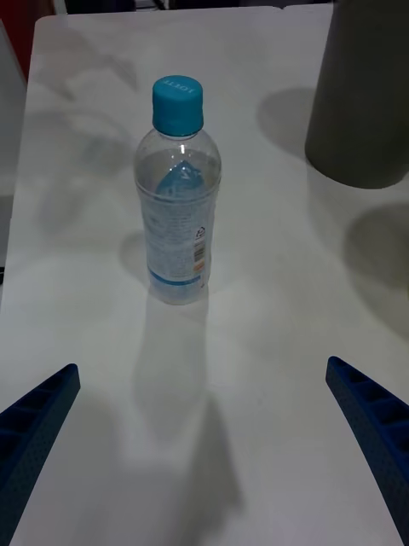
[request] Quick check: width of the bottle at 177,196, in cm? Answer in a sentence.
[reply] To grasp the bottle at 177,196, the gripper must open about 5.9cm.
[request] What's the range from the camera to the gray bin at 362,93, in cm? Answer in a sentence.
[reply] In this image, the depth of the gray bin at 362,93 is roughly 37.5cm.
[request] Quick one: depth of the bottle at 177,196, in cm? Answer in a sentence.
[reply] The distance from the camera to the bottle at 177,196 is 23.1cm.
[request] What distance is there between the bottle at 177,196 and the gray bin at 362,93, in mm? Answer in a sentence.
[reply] The direct distance between the bottle at 177,196 and the gray bin at 362,93 works out to 289mm.
